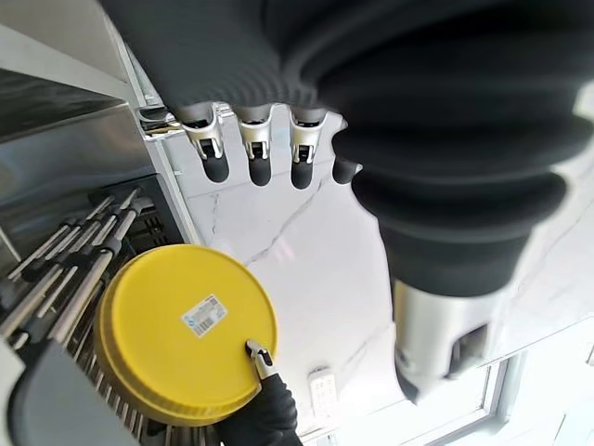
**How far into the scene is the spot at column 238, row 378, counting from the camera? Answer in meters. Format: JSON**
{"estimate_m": 0.292}

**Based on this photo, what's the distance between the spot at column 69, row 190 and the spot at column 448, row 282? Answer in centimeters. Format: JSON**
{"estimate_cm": 43.6}

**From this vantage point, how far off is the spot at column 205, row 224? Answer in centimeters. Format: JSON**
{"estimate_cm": 58.2}

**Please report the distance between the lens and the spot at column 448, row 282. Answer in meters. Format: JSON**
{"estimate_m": 0.065}

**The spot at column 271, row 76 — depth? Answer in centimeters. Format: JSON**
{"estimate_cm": 7.0}

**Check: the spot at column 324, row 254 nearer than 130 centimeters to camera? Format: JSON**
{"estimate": true}

